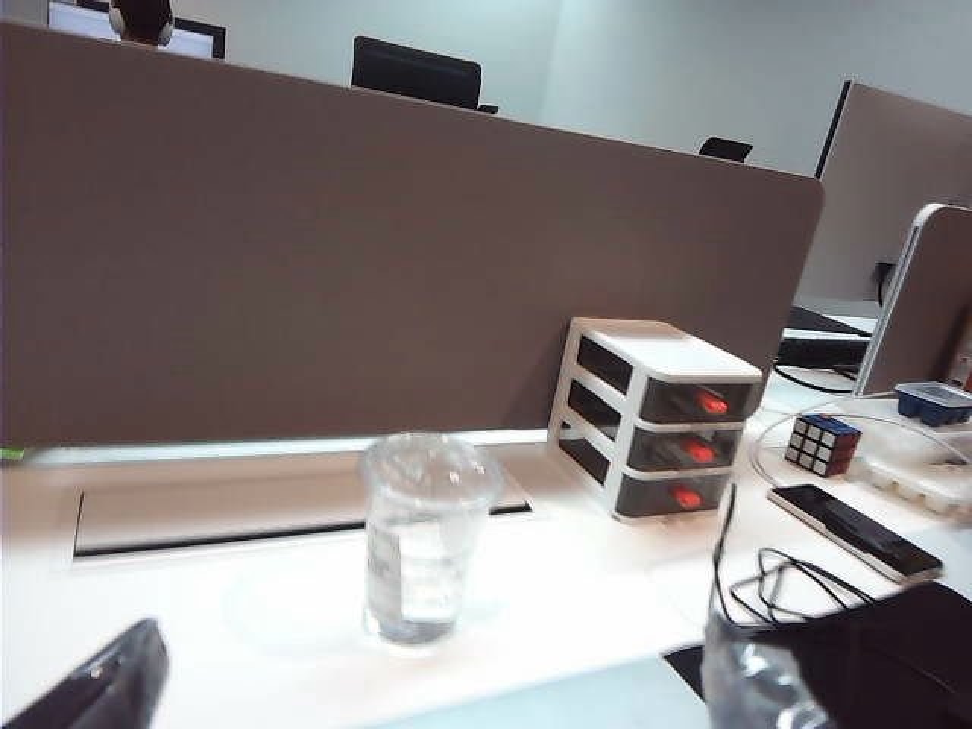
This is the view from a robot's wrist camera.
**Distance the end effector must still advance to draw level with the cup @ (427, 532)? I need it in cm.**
Moving straight along its axis, the tool tip reaches the level of the cup @ (427, 532) after 25 centimetres.

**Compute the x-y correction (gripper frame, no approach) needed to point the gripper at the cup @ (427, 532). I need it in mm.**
The in-plane displacement from the gripper axis to the cup @ (427, 532) amounts to 37 millimetres left and 212 millimetres down.

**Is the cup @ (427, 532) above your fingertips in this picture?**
Yes.

